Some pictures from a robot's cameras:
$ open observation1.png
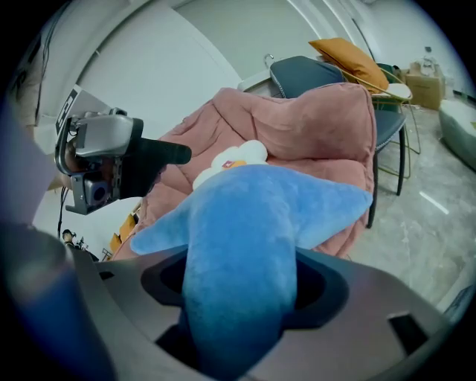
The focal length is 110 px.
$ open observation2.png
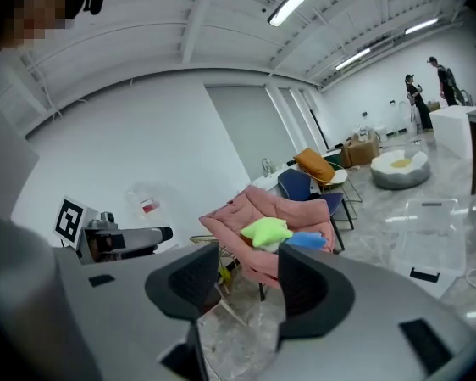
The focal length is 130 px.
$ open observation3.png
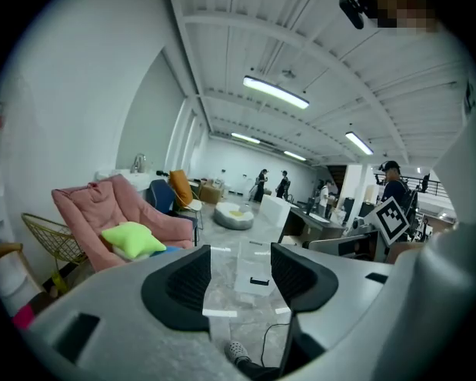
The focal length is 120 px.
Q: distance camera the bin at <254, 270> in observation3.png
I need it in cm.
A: ~96.4 cm.
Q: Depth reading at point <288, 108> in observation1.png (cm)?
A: ~26.5 cm.
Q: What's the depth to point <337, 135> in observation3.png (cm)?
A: ~257.4 cm.
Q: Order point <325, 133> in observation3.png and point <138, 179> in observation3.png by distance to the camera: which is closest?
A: Point <138, 179> in observation3.png.
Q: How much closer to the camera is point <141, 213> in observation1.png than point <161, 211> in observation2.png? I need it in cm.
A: 80.5 cm.
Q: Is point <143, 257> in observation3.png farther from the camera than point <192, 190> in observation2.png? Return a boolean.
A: False
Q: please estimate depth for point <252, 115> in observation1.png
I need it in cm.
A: ~41.9 cm.
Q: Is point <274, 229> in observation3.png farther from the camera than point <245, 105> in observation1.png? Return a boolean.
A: True
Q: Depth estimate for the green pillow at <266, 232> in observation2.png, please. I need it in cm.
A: ~74.8 cm.
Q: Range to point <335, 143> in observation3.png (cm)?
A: ~290.2 cm.
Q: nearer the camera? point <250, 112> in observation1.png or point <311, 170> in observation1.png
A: Point <311, 170> in observation1.png.
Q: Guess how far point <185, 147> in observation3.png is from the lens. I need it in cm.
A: ~330.2 cm.
